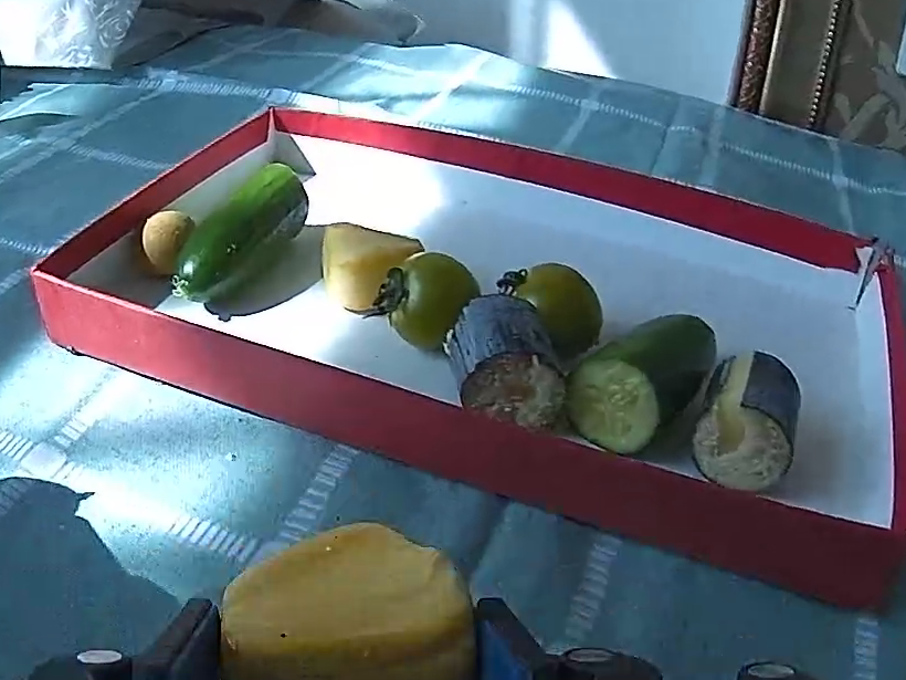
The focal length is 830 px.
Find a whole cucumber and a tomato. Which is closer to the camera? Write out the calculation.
Whole cucumber: at (262, 219), depth ≈ 32.5 cm
Tomato: at (421, 299), depth ≈ 28.4 cm
Compare the depths: 28.4 < 32.5
Answer: tomato
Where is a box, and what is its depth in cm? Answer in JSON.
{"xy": [771, 279], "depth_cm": 33.6}
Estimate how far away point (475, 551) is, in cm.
23.6
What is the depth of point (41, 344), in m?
0.311
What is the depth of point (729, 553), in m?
0.221
